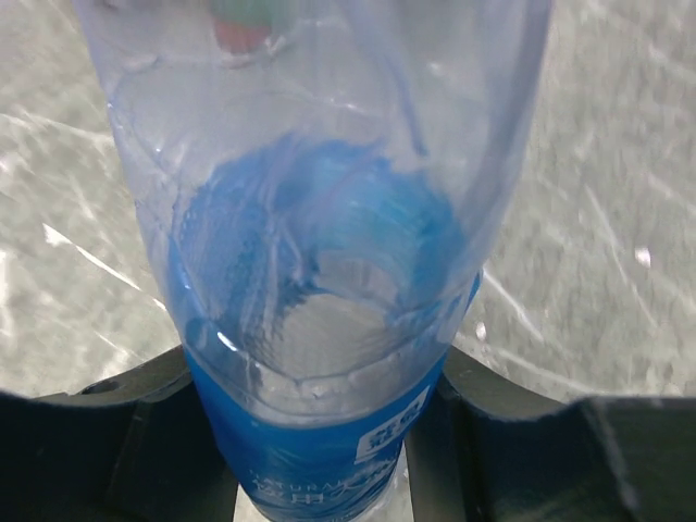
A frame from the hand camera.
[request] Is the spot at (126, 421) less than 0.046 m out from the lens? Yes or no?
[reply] No
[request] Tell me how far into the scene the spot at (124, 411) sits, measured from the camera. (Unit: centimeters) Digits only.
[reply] 6.2
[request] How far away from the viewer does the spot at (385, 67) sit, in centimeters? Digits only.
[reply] 27.7
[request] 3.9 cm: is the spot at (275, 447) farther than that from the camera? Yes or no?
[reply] Yes
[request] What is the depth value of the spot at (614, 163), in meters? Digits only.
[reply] 0.274
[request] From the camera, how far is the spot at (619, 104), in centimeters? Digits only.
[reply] 29.4
